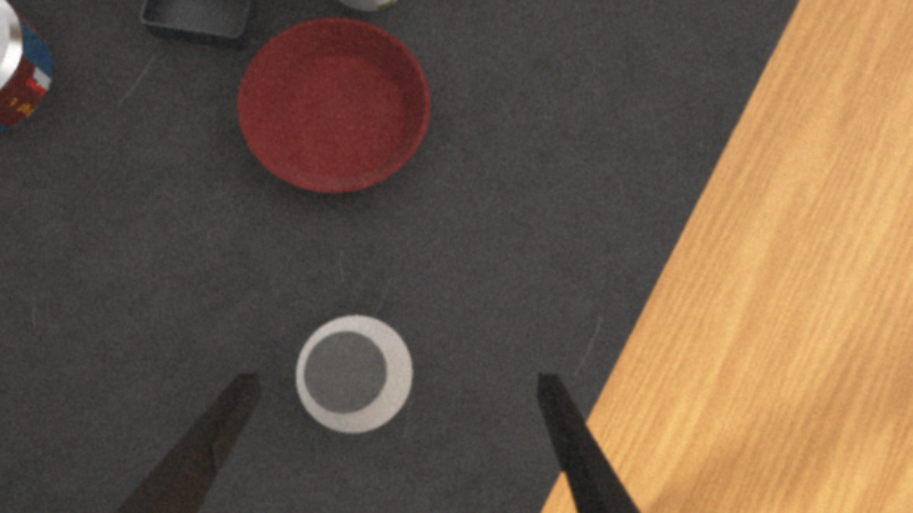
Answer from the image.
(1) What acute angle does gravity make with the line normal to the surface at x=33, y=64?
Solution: 90 deg
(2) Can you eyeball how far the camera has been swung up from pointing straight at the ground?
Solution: 14 deg
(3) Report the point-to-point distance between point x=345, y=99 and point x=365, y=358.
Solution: 20.4 centimeters
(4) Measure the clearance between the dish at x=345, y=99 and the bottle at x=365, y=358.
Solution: 8.0 centimeters
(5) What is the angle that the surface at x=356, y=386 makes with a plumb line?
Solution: 90 deg
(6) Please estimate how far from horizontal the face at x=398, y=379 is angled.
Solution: 63 deg
